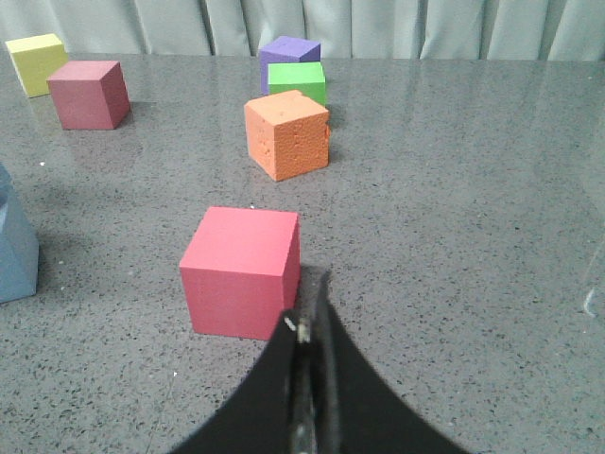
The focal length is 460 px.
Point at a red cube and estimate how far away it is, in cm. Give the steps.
Pixel: (240, 262)
Endpoints: (234, 336), (244, 209)
Apparent span = √((244 − 234)² + (336 − 209)²) = 127 px
Physical span ≈ 8.2 cm
Distance = focal length × physical span ÷ apparent span = 460 × 8.2 ÷ 127 = 29.7 cm
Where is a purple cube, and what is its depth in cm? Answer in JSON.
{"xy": [288, 49], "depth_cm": 57.9}
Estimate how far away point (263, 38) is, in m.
0.729
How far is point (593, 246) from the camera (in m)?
0.366
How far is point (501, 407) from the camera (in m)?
0.261
